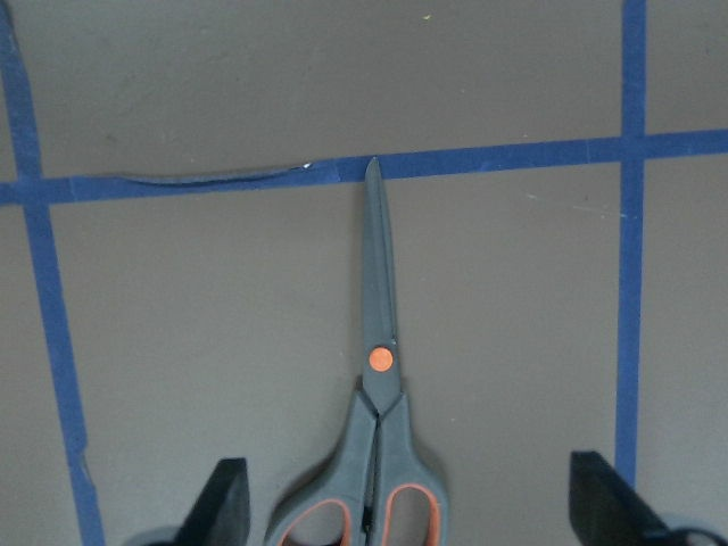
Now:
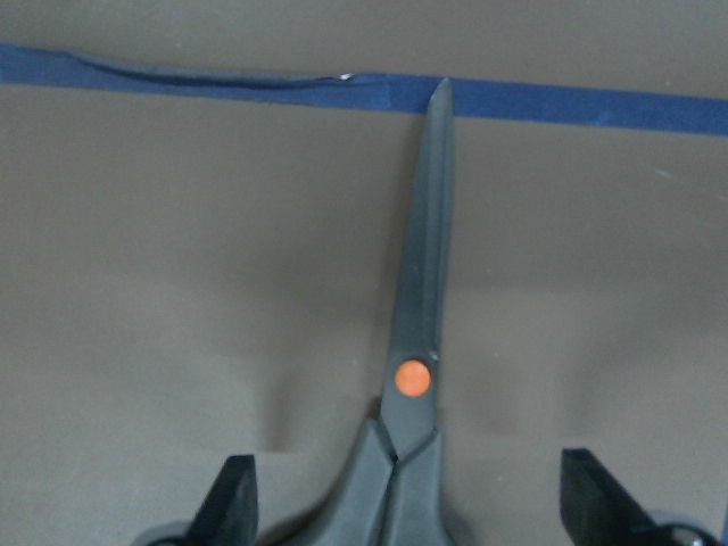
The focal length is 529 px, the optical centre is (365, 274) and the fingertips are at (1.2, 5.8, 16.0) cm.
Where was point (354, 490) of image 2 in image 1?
[352, 440]
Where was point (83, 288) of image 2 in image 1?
[150, 330]
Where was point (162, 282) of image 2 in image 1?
[202, 318]
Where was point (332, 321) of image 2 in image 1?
[321, 328]
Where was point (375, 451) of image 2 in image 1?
[362, 412]
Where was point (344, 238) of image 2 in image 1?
[320, 272]
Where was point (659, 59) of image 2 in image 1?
[517, 121]
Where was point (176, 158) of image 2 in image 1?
[201, 235]
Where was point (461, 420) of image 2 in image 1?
[420, 383]
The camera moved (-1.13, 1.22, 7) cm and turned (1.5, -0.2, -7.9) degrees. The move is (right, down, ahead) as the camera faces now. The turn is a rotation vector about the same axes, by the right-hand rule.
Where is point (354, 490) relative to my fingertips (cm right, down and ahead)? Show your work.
Same point in image 1: (352, 440)
Lens distortion: small
Corrected for the turn = (352, 440) rotated by (-1.5, 0.2, 7.9) degrees = (330, 452)
Parallax in y = 452 − 490 = -38 px
Pixels from centre = 452 − 274 = 178 px
Depth = (focal length × move down − pixels from centre × move ahead) ÷ parallax = (529 × 1.22 − 178 × 7) ÷ (-38) = (645.38 − 1246) ÷ (-38) = -600.62 ÷ (-38) = 15.8 cm
Right of the camera = (x − centre x) × depth ÷ focal length = (354 − 365) × 15.8 ÷ 529 = -0.3 cm
Down from the camera = (y − centre y) × depth ÷ focal length = (490 − 274) × 15.8 ÷ 529 = 6.5 cm
From the fingertips = (right, down, depth) − fingertips = (-0.3, 6.5, 15.8) − (1.2, 5.8, 16.0) = (-1.5, 0.7, -0.2) cm
Would closing now pinch that exact spot? yes
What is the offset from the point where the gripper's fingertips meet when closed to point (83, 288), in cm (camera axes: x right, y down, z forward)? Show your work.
Same point in image 1: (150, 330)
Lens distortion: small
Corrected for the turn = (150, 330) rotated by (-1.5, 0.2, 7.9) degrees = (145, 314)
Parallax in x = 145 − 83 = 62 px
Pixels from centre = 145 − 365 = -220 px
Depth = (focal length × move right − pixels from centre × move ahead) ÷ parallax = (529 × (-1.13) − (-220) × 7) ÷ 62 = (-597.77 − (-1540)) ÷ 62 = 942.23 ÷ 62 = 15.2 cm
Right of the camera = (x − centre x) × depth ÷ focal length = (83 − 365) × 15.2 ÷ 529 = -8.1 cm
Down from the camera = (y − centre y) × depth ÷ focal length = (288 − 274) × 15.2 ÷ 529 = 0.4 cm
From the fingertips = (right, down, depth) − fingertips = (-8.1, 0.4, 15.2) − (1.2, 5.8, 16.0) = (-9.3, -5.4, -0.8) cm
Would closing now pinch that exact spot? no
